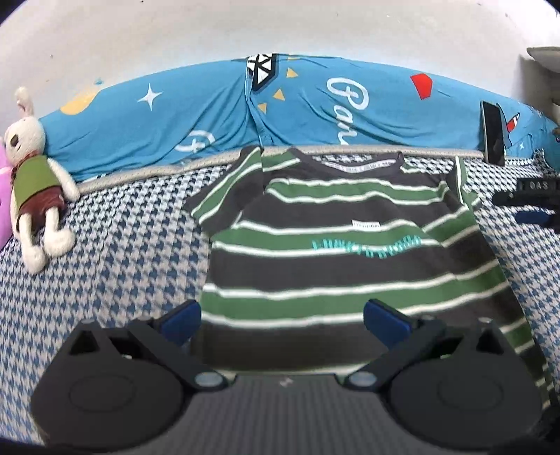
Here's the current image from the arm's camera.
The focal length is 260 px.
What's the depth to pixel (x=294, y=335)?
About 9.3 inches
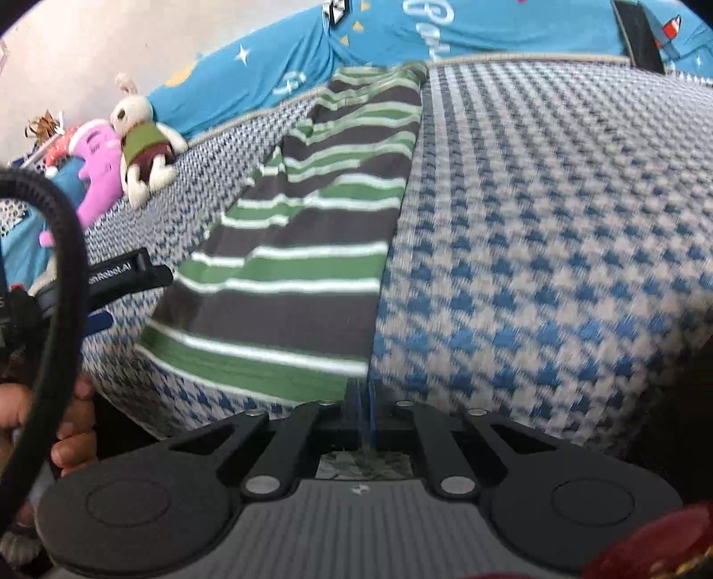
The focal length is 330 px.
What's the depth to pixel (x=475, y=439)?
About 3.0 inches
